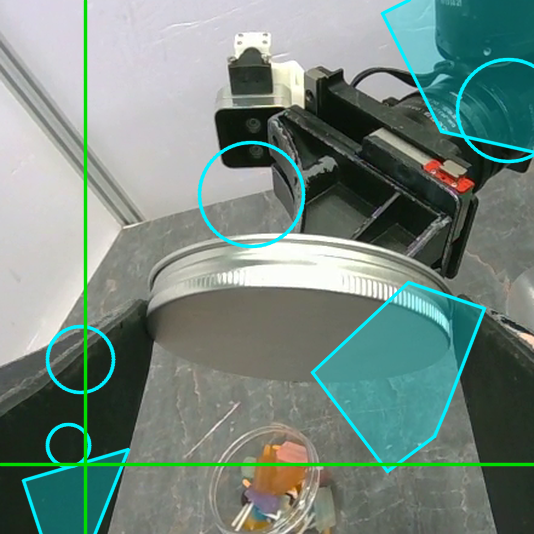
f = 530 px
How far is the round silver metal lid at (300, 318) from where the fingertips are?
2.1 centimetres.
